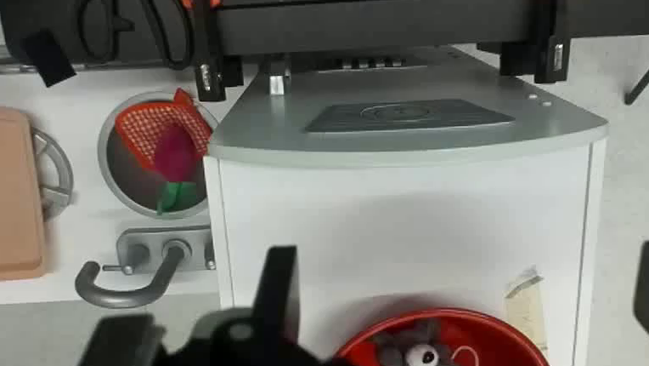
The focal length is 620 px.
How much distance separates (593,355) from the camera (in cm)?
140.2

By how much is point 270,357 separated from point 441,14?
42.8 cm

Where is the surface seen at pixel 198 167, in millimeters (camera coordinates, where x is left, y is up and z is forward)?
(160, 20, 806)

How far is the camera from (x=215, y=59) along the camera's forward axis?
472 millimetres

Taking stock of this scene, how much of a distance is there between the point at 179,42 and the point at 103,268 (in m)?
0.398

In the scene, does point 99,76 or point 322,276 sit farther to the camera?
point 99,76

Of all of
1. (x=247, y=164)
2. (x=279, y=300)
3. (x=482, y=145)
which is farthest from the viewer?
(x=247, y=164)

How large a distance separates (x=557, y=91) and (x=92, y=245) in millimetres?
893

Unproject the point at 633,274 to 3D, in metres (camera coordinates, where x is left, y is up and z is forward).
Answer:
(-0.679, -0.201, 1.331)

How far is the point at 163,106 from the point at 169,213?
0.138 m

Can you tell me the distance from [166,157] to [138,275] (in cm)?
16.2

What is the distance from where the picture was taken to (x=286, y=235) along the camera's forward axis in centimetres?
41.4

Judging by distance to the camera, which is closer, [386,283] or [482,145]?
[482,145]

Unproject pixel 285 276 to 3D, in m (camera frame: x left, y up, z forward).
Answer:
(0.008, -0.020, 0.137)

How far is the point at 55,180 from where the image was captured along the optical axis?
79.9cm

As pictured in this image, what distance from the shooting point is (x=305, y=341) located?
1.435 ft

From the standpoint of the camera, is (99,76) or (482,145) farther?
(99,76)

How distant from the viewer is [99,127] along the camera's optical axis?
78.3 centimetres

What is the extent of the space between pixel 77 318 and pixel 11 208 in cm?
64.4

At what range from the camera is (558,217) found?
40.6cm

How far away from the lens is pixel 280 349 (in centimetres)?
10.9

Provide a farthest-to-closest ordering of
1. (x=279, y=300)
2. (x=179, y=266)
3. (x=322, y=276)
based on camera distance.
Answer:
(x=179, y=266) > (x=322, y=276) > (x=279, y=300)

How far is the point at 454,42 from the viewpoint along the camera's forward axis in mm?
496
